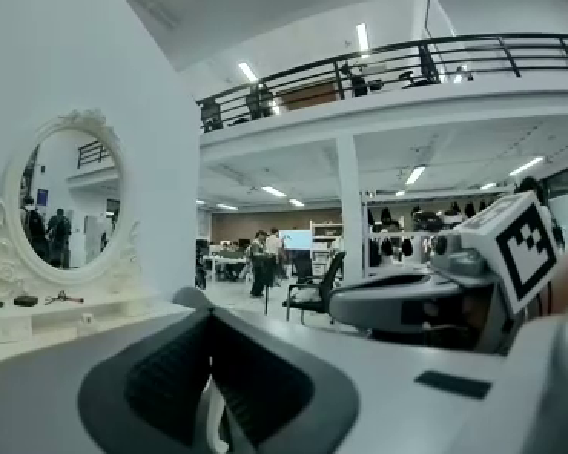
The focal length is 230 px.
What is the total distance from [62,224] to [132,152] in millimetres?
465

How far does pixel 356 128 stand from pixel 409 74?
3.592ft

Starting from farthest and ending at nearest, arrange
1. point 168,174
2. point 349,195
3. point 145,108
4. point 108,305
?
point 349,195 > point 168,174 > point 145,108 > point 108,305

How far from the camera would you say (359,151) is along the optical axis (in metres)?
3.40

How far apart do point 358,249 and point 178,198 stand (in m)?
2.10

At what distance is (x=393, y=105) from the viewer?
2.63 metres

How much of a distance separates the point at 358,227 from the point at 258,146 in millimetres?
1683

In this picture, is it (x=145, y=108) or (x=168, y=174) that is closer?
(x=145, y=108)

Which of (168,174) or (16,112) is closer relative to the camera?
(16,112)

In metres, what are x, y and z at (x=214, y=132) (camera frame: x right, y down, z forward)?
(-0.996, -1.425, 3.182)

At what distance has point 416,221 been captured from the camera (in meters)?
2.81

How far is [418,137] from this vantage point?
9.879 ft

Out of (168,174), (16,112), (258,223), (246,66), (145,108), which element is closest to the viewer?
(16,112)

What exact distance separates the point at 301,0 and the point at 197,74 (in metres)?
2.71

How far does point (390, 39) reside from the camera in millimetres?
3826

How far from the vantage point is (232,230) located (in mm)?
6239

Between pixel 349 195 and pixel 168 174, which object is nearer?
pixel 168 174

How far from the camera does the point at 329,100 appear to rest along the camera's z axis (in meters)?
3.01

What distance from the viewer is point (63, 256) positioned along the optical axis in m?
0.59

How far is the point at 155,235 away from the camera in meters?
1.03

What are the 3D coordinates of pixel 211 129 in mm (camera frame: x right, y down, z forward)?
(-1092, -1547, 3320)

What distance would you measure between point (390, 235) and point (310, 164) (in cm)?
182.0

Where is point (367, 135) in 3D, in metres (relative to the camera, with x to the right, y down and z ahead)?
(1.093, -1.100, 2.860)
